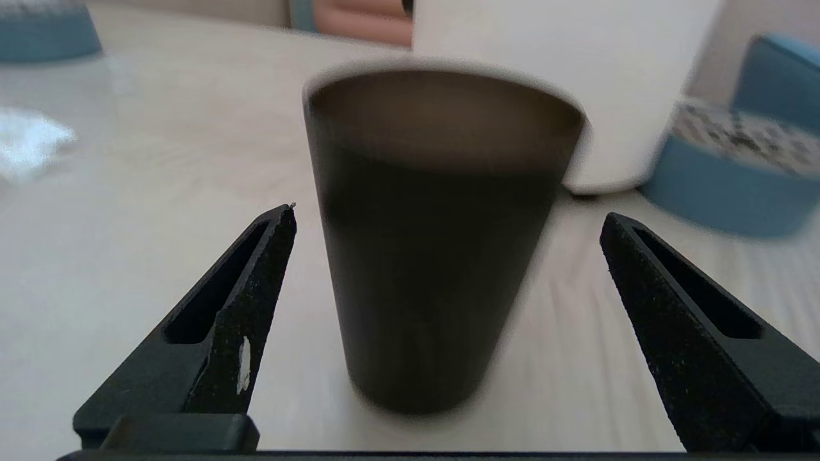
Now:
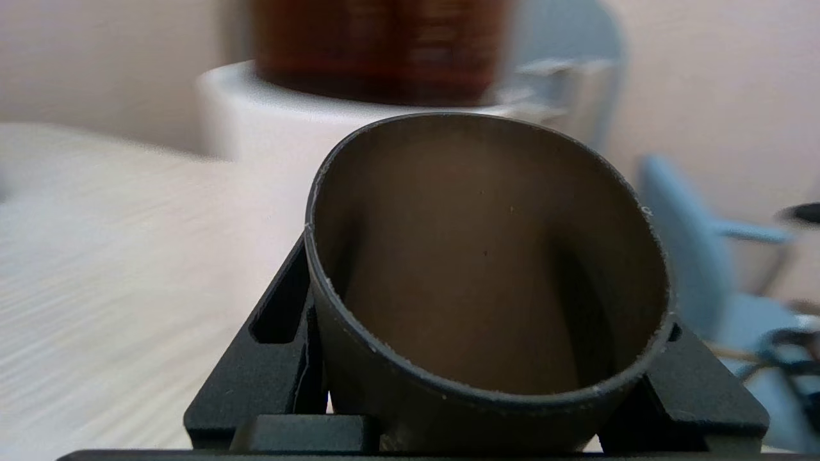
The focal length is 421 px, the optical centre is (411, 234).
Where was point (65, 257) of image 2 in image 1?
[178, 94]
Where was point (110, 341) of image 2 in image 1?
[249, 151]
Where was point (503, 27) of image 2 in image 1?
out of view
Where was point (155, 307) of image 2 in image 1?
[284, 130]
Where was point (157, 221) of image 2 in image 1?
[258, 72]
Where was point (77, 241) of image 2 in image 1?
[185, 84]
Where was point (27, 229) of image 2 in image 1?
[134, 74]
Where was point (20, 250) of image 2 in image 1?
[133, 89]
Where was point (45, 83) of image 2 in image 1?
out of view
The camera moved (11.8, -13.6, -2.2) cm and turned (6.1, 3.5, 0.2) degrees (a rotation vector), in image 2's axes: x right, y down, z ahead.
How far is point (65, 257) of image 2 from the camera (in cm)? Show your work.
In image 1: (178, 94)
Lens distortion: small
Corrected for the turn = (178, 94) rotated by (-6.1, -3.5, -0.2) degrees = (150, 139)
Parallax in y = 139 − 257 = -118 px
Pixels from centre = 139 − 234 = -95 px
Depth = (focal length × move down − pixels from centre × move ahead) ÷ parallax = (421 × (-13.6) − (-95) × (-2.2)) ÷ (-118) = (-5725.6 − 209) ÷ (-118) = -5934.6 ÷ (-118) = 50.3 cm
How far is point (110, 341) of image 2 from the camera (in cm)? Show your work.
In image 1: (249, 151)
Lens distortion: small
Corrected for the turn = (249, 151) rotated by (-6.1, -3.5, -0.2) degrees = (221, 196)
Parallax in y = 196 − 341 = -145 px
Pixels from centre = 196 − 234 = -38 px
Depth = (focal length × move down − pixels from centre × move ahead) ÷ parallax = (421 × (-13.6) − (-38) × (-2.2)) ÷ (-145) = (-5725.6 − 83.6) ÷ (-145) = -5809.2 ÷ (-145) = 40.1 cm
